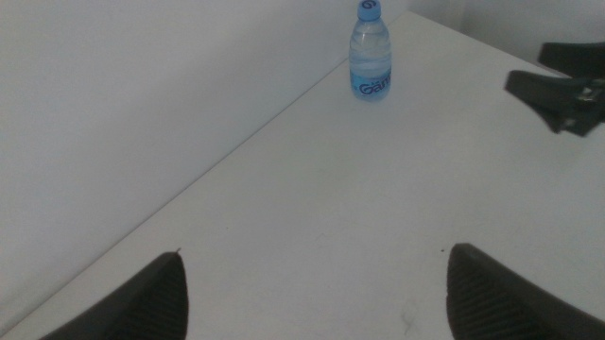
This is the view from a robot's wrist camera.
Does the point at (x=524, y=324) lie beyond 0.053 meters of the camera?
Yes.

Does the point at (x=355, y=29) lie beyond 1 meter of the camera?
No.

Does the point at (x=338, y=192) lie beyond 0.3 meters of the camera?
Yes.

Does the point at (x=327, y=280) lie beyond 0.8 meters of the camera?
No.

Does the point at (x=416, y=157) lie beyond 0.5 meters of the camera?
Yes.

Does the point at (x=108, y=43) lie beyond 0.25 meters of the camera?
Yes.

